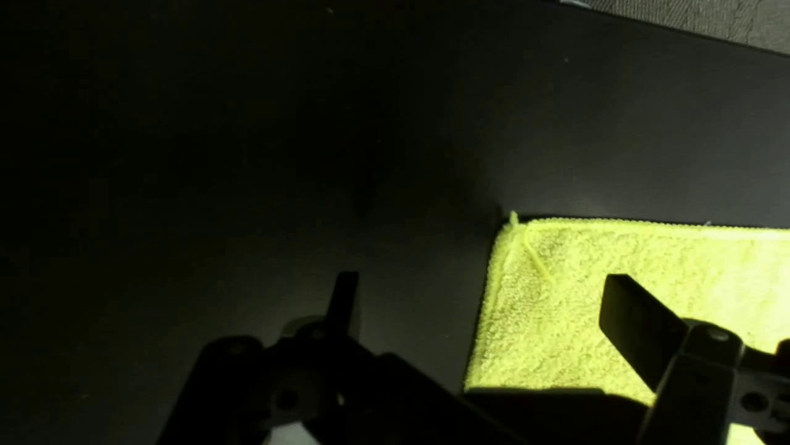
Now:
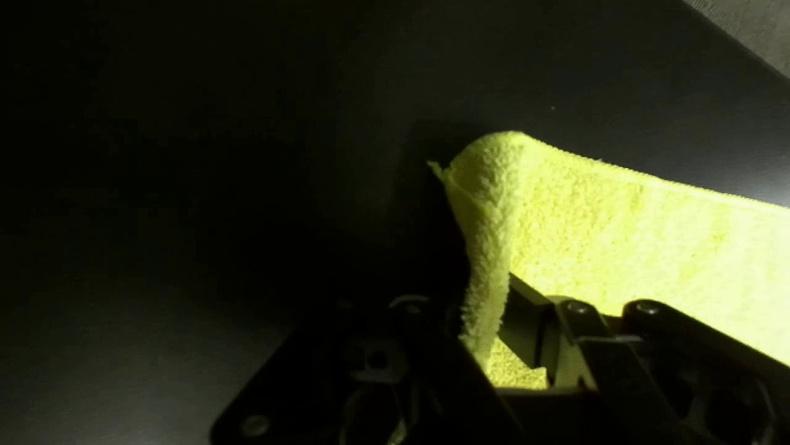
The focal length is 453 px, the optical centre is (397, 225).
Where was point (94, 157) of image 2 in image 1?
[254, 285]
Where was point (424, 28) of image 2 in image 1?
[458, 145]
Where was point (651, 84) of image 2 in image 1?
[685, 132]
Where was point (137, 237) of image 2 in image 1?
[287, 328]
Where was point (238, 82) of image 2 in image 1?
[330, 219]
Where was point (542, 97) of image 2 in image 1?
[571, 171]
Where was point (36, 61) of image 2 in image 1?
[213, 237]
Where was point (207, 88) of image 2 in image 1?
[312, 228]
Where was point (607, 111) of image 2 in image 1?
[639, 167]
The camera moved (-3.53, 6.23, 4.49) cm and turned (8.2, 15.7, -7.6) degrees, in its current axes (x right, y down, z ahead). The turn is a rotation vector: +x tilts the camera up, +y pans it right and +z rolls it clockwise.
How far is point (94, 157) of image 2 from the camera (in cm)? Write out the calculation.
In image 1: (254, 285)
Lens distortion: small
Corrected for the turn = (254, 285) rotated by (-8.2, -15.7, 7.6) degrees = (80, 334)
Parallax in y = 334 − 157 = 177 px
Pixels from centre = 334 − 225 = 109 px
Depth = (focal length × move down − pixels from centre × move ahead) / parallax = (453 × 6.23 − 109 × 4.49) / 177 = (2822.19 − 489.41) / 177 = 2332.78 / 177 = 13.2 cm
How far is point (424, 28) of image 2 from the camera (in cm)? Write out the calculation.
In image 1: (458, 145)
Lens distortion: small
Corrected for the turn = (458, 145) rotated by (-8.2, -15.7, 7.6) degrees = (339, 211)
Parallax in y = 211 − 28 = 183 px
Pixels from centre = 211 − 225 = -14 px
Depth = (focal length × move down − pixels from centre × move ahead) / parallax = (453 × 6.23 − (-14) × 4.49) / 183 = (2822.19 − (-62.86)) / 183 = 2885.05 / 183 = 15.8 cm
